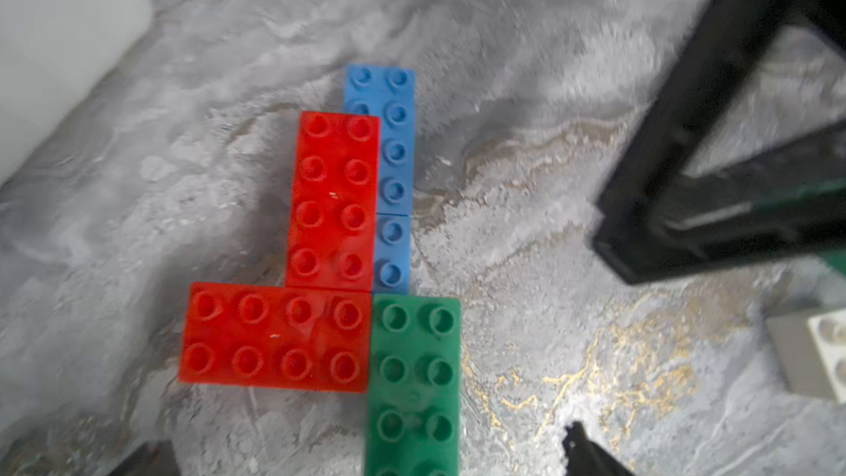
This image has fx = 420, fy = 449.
For a straight-on approach to the pinwheel seen at (332, 279), shift the end effector 1.4 centimeters to the left and 0.8 centimeters up.
Along the tool axis, the pinwheel seen at (332, 279) sits beyond the tool tip by 6.1 centimeters.
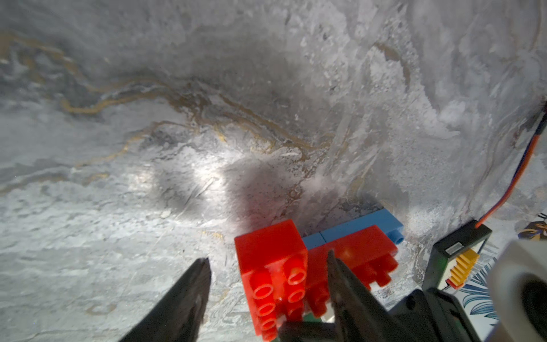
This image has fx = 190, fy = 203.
For a straight-on approach to the red brick seen at (271, 267), shift the end effector 0.1 centimeters to the right and 0.2 centimeters up.
Along the tool axis, the blue brick seen at (369, 220) sits beyond the tool tip by 5.2 centimeters.
